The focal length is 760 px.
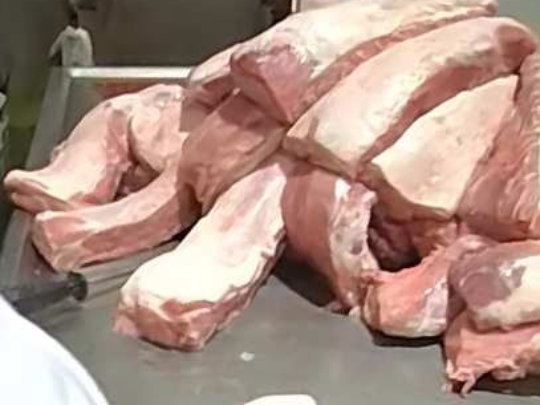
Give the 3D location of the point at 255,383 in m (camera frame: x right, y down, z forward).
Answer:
(-0.016, 0.201, 0.852)

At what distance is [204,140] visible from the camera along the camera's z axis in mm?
1153

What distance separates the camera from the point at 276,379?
85.4cm

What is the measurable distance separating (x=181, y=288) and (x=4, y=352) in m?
0.621

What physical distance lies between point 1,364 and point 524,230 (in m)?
0.766

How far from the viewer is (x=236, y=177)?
1098 mm

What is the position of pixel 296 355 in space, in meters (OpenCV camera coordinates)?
(0.032, 0.182, 0.912)

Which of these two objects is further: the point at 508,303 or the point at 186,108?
the point at 186,108

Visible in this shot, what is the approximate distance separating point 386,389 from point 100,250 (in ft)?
1.480

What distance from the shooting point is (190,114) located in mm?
1335

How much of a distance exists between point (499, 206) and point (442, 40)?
1.016 feet

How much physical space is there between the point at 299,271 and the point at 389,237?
5.51 inches

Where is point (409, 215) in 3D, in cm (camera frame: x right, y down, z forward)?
(19.4, 1.9, 105.9)

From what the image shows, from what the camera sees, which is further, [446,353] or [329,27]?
[329,27]

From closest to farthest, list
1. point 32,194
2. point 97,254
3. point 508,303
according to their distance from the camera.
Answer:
point 508,303, point 97,254, point 32,194

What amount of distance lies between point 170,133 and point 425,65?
1.485 ft

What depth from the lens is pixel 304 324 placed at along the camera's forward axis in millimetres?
984

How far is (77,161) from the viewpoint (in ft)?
4.285

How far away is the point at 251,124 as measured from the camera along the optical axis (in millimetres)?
1131

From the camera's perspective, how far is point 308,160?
3.521ft

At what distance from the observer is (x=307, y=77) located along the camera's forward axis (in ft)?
3.610

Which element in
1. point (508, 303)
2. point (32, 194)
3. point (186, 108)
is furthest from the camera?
point (186, 108)

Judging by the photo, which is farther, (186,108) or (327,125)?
(186,108)
